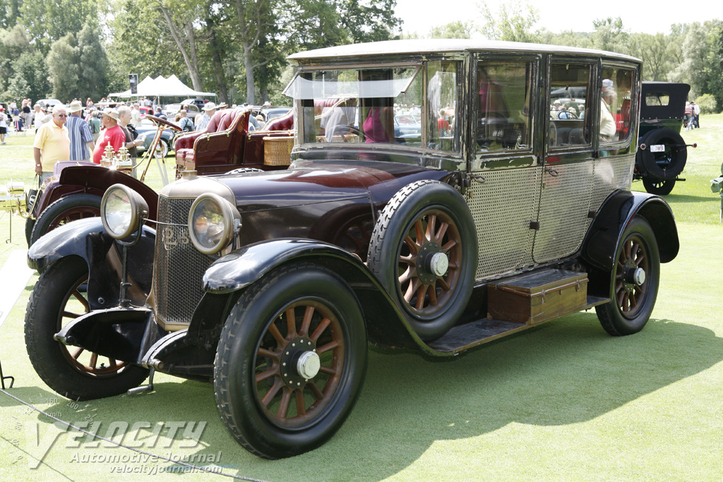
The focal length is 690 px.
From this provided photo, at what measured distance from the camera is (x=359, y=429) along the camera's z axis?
3.46m

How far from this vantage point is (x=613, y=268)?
15.9 feet

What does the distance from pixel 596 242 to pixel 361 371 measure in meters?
2.37

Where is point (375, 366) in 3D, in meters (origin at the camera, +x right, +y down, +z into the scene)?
(0.09, 0.82, 4.47)

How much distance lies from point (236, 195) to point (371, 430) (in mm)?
1359

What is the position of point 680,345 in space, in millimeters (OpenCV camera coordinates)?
(2239, 734, 4840)

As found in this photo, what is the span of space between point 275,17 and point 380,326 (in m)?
37.4

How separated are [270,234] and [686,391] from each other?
2.54 m

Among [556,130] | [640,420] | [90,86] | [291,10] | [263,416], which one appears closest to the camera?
[263,416]

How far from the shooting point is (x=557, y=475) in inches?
117

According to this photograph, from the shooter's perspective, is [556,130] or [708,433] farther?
[556,130]

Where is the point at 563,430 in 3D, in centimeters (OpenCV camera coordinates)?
(100, 95, 343)

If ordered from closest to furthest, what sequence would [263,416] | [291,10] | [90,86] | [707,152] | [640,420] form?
[263,416], [640,420], [707,152], [291,10], [90,86]

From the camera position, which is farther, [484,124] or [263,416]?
[484,124]

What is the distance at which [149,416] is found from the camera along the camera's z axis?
3.65 m

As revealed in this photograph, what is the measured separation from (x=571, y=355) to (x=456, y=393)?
1.14 metres

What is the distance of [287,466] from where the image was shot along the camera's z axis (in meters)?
3.05

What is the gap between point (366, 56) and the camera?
13.6ft

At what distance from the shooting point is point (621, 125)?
515cm

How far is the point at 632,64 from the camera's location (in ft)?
17.0

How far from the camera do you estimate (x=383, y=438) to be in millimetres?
3357

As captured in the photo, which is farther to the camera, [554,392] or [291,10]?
[291,10]

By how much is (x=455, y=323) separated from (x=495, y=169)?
972 millimetres
